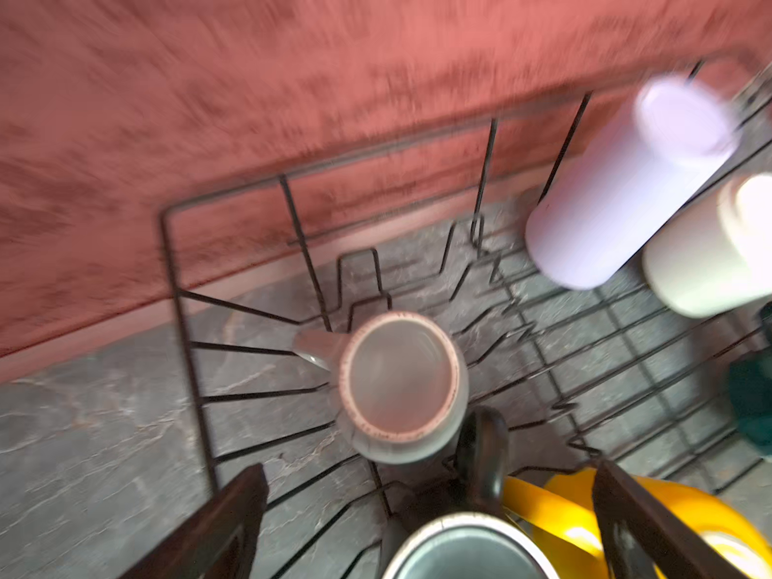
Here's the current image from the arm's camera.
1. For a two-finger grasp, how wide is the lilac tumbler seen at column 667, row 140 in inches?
2.7 in
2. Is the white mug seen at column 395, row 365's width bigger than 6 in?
no
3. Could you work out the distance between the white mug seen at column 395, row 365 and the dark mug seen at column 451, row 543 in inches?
2.7 in
